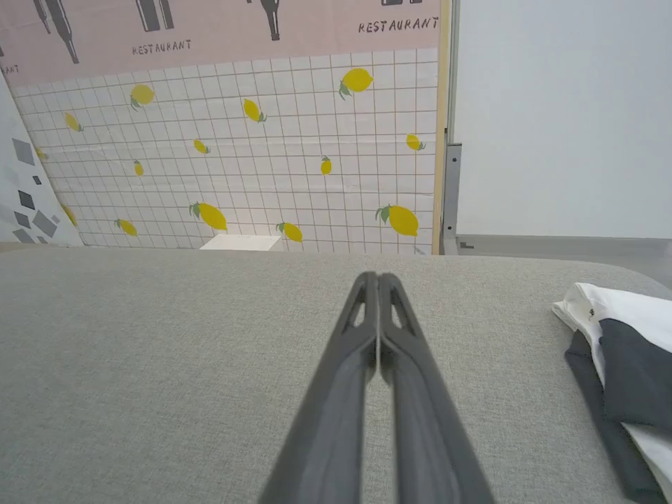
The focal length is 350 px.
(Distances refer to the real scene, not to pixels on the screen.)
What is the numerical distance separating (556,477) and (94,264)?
1.903ft

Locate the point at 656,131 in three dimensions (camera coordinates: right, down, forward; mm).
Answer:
(795, -299, 770)

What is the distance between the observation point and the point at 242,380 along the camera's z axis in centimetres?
28.4

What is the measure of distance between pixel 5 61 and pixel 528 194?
1.495 meters

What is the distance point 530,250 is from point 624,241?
0.837ft

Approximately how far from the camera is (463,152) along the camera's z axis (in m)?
0.921

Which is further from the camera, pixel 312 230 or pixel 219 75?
pixel 312 230

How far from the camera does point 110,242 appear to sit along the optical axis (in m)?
1.206

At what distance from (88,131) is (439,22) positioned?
3.205 ft

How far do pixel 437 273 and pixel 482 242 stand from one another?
71.7 centimetres

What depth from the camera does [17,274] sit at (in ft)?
1.672

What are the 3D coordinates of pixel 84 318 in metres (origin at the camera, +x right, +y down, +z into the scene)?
(-0.266, 0.071, 0.383)

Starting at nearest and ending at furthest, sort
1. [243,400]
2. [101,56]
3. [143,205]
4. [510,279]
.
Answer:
[243,400], [510,279], [101,56], [143,205]

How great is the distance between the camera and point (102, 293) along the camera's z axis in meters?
0.428

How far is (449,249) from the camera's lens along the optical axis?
97.6 centimetres

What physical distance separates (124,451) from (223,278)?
211 millimetres

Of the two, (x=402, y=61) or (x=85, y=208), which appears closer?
(x=402, y=61)

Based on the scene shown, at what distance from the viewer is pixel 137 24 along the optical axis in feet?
2.724

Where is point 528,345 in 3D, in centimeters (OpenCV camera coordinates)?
(17.0, 8.3, 29.1)

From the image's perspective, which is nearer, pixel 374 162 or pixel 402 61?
pixel 402 61

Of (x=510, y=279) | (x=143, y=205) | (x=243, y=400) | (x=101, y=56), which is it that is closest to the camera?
(x=243, y=400)

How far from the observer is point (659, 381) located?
209mm

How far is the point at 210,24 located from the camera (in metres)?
0.788
